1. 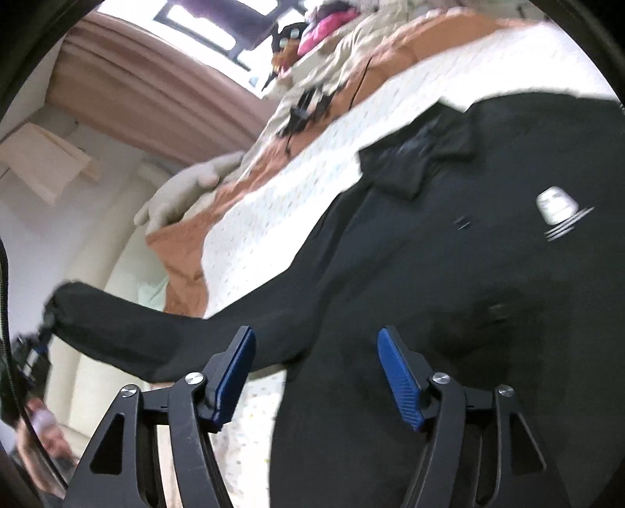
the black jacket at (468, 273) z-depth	15.7 cm.
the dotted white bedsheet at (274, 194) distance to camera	54.9 cm.
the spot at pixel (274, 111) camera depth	111.4 cm.
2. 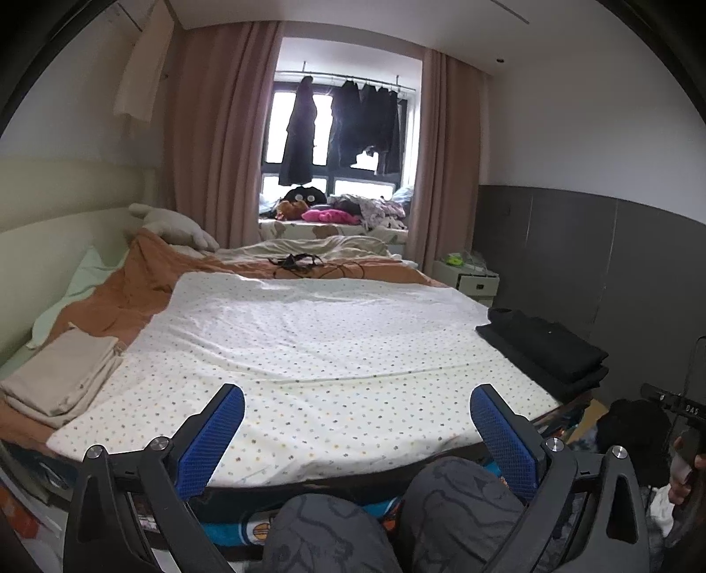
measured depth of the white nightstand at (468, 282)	182.0 cm.
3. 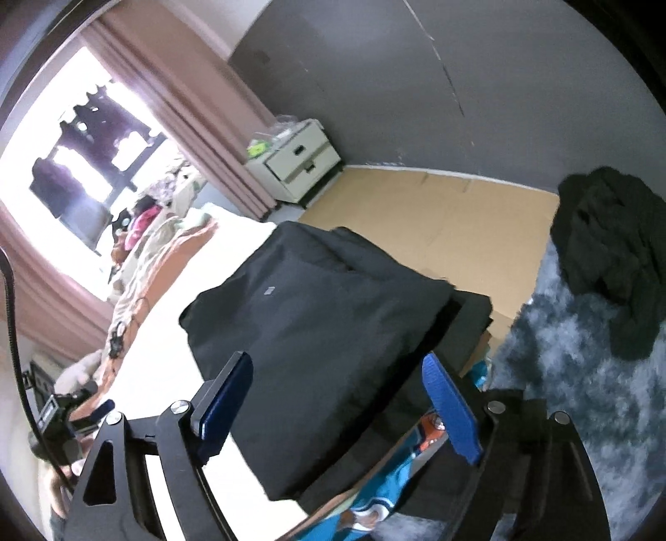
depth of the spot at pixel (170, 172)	142.5 cm.
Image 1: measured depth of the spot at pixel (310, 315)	27.7 cm.
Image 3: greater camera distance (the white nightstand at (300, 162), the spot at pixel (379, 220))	The white nightstand at (300, 162).
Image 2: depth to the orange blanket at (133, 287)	81.8 cm.
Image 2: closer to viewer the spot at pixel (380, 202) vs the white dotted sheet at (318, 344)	The white dotted sheet at (318, 344).
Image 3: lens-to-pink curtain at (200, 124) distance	119.2 cm.
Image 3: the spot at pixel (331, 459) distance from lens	18.0 cm.
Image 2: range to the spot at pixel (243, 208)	164.3 cm.
